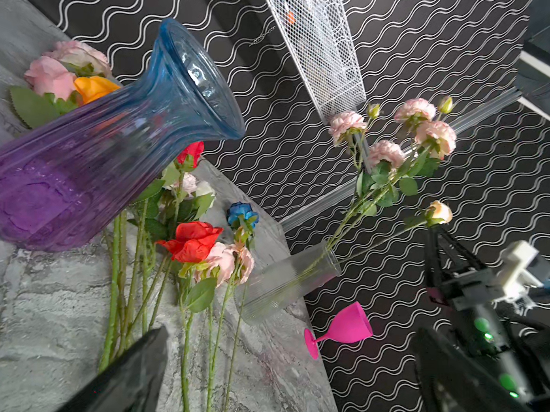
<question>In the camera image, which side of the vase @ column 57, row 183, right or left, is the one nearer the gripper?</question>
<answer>Right</answer>
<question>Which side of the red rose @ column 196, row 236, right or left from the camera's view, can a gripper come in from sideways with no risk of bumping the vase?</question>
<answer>Right</answer>
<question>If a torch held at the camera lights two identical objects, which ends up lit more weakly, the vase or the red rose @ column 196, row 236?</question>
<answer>The red rose</answer>
